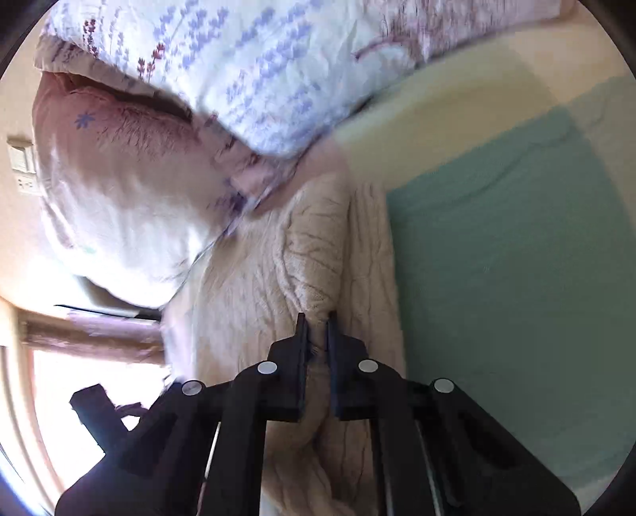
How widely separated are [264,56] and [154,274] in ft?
1.060

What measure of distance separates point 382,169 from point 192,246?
24.5cm

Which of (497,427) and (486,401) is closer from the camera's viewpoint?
(497,427)

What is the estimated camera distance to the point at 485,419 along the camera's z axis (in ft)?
0.166

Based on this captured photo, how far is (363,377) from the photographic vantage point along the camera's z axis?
7.8cm

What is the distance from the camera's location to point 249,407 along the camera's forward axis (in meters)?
0.061

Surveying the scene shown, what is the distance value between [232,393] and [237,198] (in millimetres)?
249

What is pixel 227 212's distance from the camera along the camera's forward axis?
0.278 m

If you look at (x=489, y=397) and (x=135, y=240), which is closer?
(x=489, y=397)

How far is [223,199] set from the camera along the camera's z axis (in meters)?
0.270

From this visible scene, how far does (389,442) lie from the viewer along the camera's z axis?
4.9cm

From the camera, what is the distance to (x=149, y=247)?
277mm

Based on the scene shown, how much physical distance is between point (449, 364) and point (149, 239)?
35.4cm

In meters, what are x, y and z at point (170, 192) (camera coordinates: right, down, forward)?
(-0.174, -0.083, 0.241)

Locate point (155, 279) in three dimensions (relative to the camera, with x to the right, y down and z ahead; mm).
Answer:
(-253, 25, 318)

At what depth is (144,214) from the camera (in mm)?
244

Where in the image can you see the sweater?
(278,270)

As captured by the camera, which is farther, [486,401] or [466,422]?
[486,401]
